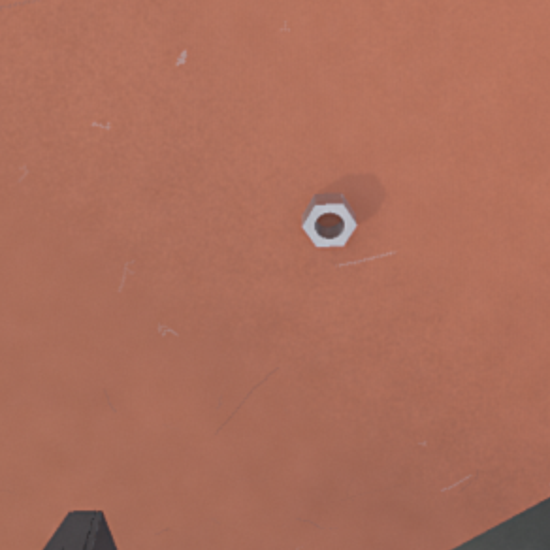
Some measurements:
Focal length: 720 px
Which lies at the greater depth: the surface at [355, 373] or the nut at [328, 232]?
The more distant is the surface at [355, 373].
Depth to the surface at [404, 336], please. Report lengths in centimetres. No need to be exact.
Roughly 23 centimetres.
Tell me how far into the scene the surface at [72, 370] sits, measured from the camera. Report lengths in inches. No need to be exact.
The surface at [72, 370] sits about 9 inches away.
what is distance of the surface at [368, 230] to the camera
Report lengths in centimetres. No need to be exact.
About 21 centimetres from the camera.
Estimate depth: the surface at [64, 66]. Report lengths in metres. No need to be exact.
The depth is 0.18 metres.
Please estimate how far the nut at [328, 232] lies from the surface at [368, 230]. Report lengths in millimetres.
It comes to 12 millimetres.
